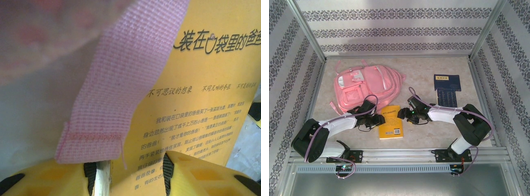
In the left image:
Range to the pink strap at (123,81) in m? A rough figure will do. 0.06 m
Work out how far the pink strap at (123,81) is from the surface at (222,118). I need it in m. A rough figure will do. 0.09 m
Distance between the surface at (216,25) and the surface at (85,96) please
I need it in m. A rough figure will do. 0.07 m
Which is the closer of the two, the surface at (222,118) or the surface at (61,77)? the surface at (61,77)
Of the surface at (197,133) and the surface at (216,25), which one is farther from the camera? the surface at (197,133)
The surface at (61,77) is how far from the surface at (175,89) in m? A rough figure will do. 0.05 m
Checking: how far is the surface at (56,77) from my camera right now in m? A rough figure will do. 0.06 m
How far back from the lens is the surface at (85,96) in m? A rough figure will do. 0.06 m
